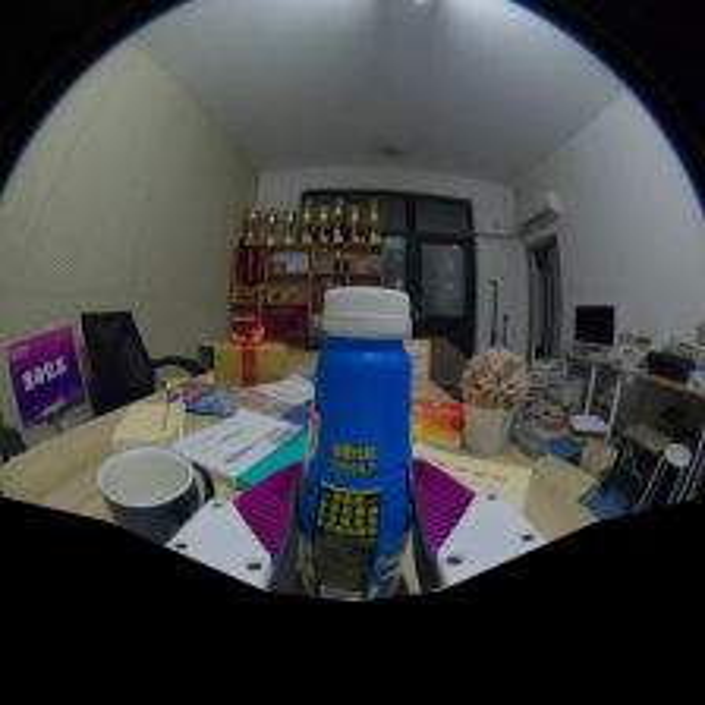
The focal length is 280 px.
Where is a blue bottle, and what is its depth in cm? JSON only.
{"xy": [360, 426], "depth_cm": 9.1}
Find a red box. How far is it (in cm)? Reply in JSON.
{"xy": [250, 357], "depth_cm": 77.8}
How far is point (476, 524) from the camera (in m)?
0.07
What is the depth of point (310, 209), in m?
3.25
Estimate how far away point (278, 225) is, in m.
3.17
